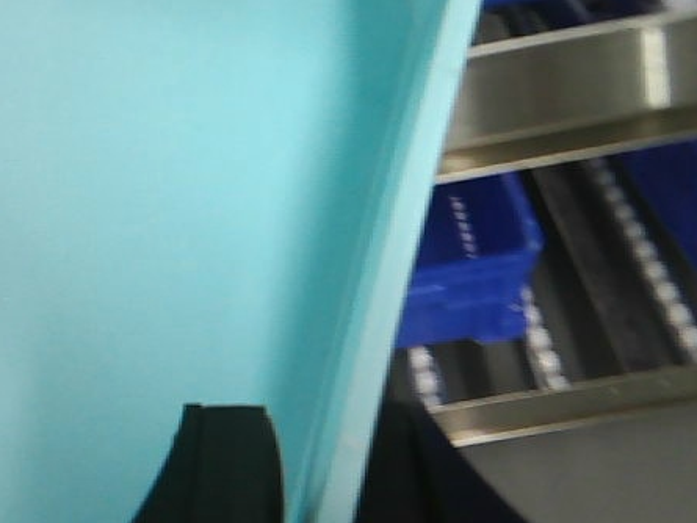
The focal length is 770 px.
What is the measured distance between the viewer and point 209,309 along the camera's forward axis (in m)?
0.173

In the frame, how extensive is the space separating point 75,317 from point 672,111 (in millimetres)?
406

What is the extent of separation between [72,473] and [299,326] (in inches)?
2.33

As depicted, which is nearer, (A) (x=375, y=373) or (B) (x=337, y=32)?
(A) (x=375, y=373)

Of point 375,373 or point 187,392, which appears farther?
point 187,392

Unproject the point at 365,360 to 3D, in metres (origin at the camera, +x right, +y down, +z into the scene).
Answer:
(0.002, 0.013, 0.104)

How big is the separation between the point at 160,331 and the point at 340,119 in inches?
2.55

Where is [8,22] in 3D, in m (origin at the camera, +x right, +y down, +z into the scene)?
(-0.084, -0.059, 0.187)

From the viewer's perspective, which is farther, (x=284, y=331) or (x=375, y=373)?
(x=284, y=331)

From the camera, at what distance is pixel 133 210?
7.02 inches

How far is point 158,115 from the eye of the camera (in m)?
0.185

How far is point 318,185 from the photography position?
18.1cm

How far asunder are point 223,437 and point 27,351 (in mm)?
93

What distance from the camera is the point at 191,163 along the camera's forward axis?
0.597ft

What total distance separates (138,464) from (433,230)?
0.833 m

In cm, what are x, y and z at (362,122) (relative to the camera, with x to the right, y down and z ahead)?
(0.3, -3.3, 18.2)

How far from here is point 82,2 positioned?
19.0cm

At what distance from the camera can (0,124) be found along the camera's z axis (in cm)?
18.1

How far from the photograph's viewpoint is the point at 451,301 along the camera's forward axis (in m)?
0.896

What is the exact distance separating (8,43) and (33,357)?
7.8cm

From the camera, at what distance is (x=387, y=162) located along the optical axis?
16.3cm
